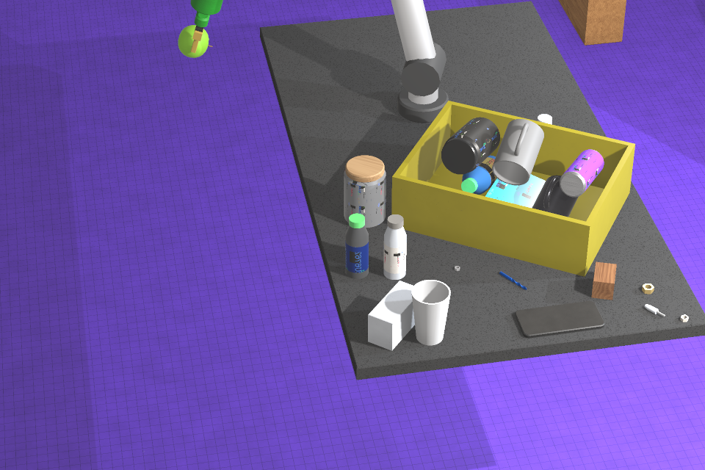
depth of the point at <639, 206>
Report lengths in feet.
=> ~11.0 feet
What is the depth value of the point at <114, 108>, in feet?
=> ~16.1 feet
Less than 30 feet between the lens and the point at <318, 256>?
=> yep
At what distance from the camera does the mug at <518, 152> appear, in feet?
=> ~10.7 feet
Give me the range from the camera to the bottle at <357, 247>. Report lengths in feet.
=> ~10.3 feet
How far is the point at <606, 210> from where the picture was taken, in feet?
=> ~10.6 feet
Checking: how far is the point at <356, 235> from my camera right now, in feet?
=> ~10.3 feet
